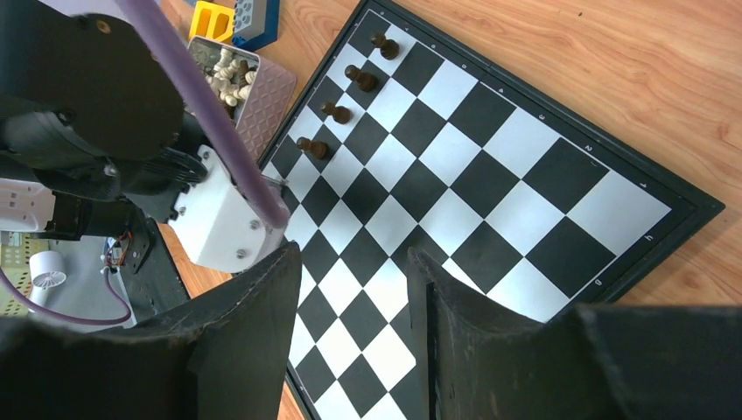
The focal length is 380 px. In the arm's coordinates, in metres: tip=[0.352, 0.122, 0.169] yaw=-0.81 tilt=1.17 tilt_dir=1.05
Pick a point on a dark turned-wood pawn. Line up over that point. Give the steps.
Dark turned-wood pawn: pixel (359, 76)
Going straight down, the gripper lands at: (466, 266)
Offset right in the picture ≈ -0.081 m
Offset up in the picture ≈ 0.163 m
Picture right, in the arm's axes = (cos(yaw), sin(yaw)) = (cos(-0.81), sin(-0.81)) = (0.689, -0.724)
Picture up, in the arm's axes = (-sin(yaw), cos(yaw)) = (0.724, 0.689)
Move = offset right * picture right + offset up * picture up = -0.081 * (0.689, -0.724) + 0.163 * (0.724, 0.689) = (0.062, 0.171) m
Goal = tip + move = (0.352, 0.122) + (0.062, 0.171) = (0.414, 0.293) m
Length of the move = sqrt(0.062^2 + 0.171^2) = 0.182 m
Lined up to begin with (within 0.02 m)? 0.182 >= 0.02, so no
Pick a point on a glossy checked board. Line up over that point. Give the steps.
Glossy checked board: pixel (465, 172)
Going straight down, the gripper lands at: (466, 266)
Offset right in the picture ≈ 0.003 m
Offset up in the picture ≈ 0.065 m
Picture right, in the arm's axes = (cos(yaw), sin(yaw)) = (cos(-0.81), sin(-0.81)) = (0.689, -0.724)
Picture up, in the arm's axes = (-sin(yaw), cos(yaw)) = (0.724, 0.689)
Move = offset right * picture right + offset up * picture up = 0.003 * (0.689, -0.724) + 0.065 * (0.724, 0.689) = (0.049, 0.043) m
Goal = tip + move = (0.352, 0.122) + (0.049, 0.043) = (0.401, 0.165) m
Length of the move = sqrt(0.049^2 + 0.043^2) = 0.065 m
Lined up to begin with (within 0.02 m)? 0.065 >= 0.02, so no
